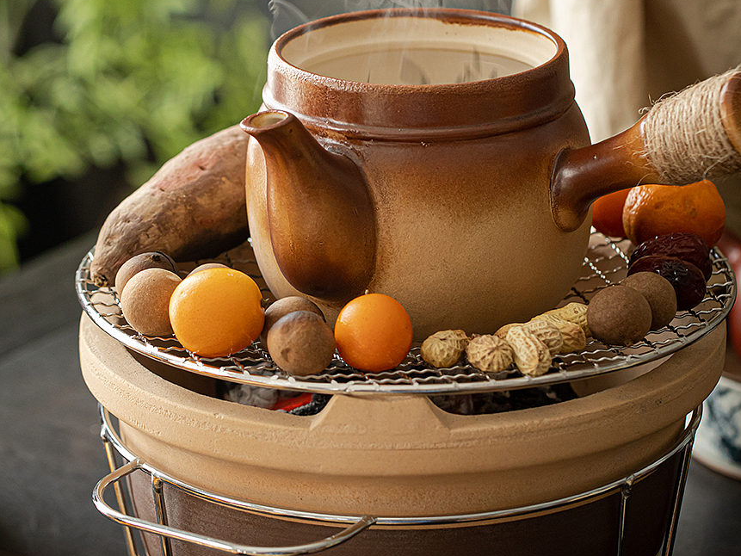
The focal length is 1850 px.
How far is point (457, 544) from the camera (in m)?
0.590
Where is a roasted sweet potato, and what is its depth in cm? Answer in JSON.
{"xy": [182, 206], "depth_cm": 68.7}
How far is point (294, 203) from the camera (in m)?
0.609
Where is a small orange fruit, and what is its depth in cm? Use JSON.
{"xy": [674, 211], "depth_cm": 67.5}
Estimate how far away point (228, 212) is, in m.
0.696
